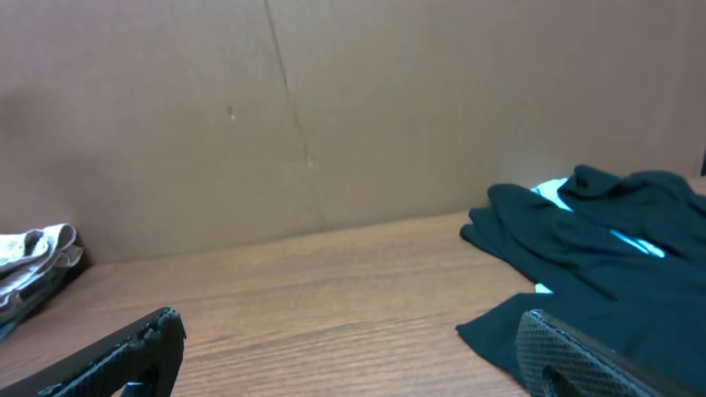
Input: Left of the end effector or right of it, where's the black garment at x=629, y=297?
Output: right
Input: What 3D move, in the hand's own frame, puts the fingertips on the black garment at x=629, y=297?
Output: right 26.1 centimetres; down 15.2 centimetres; forward 19.3 centimetres
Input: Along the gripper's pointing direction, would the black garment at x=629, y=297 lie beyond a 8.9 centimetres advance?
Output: yes
